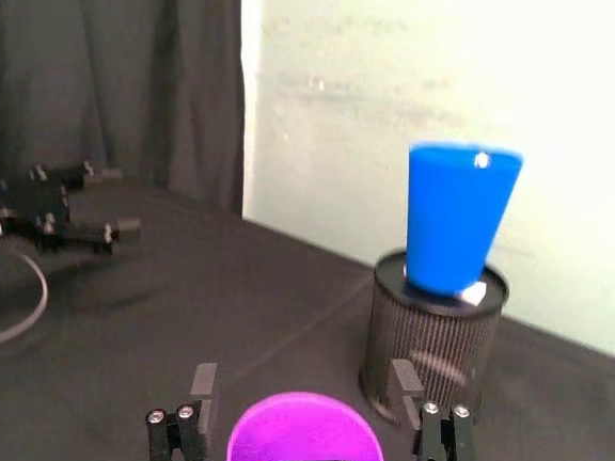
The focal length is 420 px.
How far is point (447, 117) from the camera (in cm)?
68.5
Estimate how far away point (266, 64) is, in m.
0.91
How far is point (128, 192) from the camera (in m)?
0.75
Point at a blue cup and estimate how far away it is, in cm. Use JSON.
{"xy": [461, 184], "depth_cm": 22.2}
